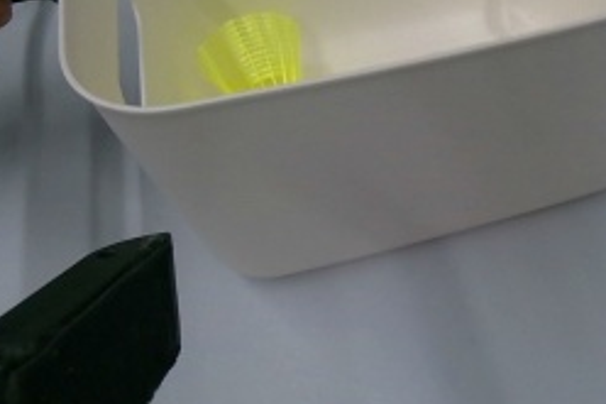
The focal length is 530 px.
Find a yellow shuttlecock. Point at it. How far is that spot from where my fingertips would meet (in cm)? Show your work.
Where the fingertips would meet: pixel (424, 251), depth ≈ 11.2 cm
Yellow shuttlecock: pixel (248, 55), depth ≈ 30.1 cm
Forward = object depth − fingertip depth = 30.1 − 11.2 = 18.9 cm
Right of the fingertips ≈ -8.5 cm
Down from the fingertips ≈ -9.7 cm
Total distance = √(forward² + right² + down²) = √(18.9² + (-8.5)² + (-9.7)²) = 22.9 cm
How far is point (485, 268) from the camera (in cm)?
28.4
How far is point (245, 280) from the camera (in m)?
0.284
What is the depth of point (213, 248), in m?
0.246
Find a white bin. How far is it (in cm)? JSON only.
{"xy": [514, 37], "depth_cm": 16.1}
